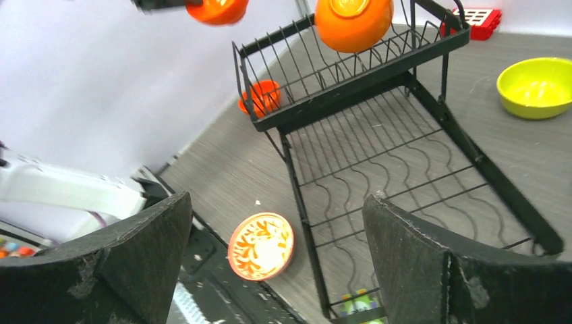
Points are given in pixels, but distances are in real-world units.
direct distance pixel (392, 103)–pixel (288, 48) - 442 millimeters
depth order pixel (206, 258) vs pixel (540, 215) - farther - Pixel (206, 258)
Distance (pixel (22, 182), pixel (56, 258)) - 429 millimeters
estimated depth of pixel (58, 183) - 412 millimeters
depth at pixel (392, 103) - 600 millimeters
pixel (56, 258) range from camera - 67 millimeters
